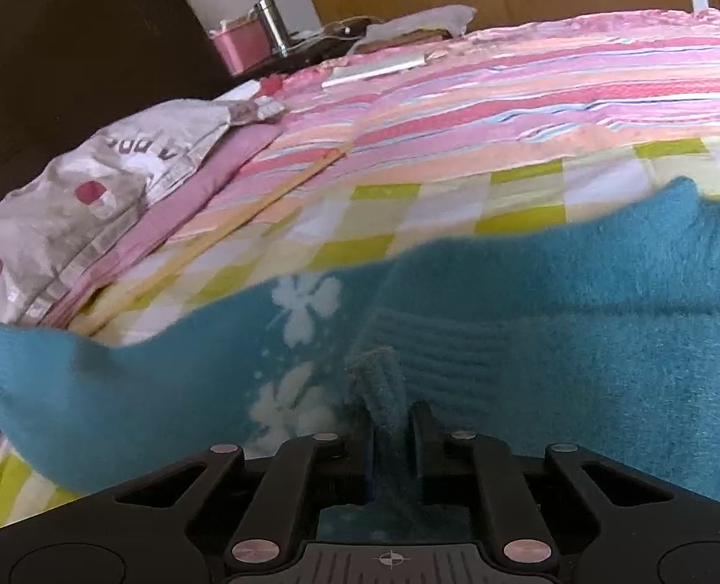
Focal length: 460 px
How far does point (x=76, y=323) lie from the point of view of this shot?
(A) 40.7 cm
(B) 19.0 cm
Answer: A
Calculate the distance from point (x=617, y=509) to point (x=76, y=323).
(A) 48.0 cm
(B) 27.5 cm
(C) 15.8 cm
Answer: A
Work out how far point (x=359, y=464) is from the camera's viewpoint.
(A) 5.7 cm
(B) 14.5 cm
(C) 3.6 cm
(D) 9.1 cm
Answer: D
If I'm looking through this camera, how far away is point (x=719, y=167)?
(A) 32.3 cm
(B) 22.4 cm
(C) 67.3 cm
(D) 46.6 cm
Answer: B
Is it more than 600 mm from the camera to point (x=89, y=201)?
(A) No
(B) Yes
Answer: A
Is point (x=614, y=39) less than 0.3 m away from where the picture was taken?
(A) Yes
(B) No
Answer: B
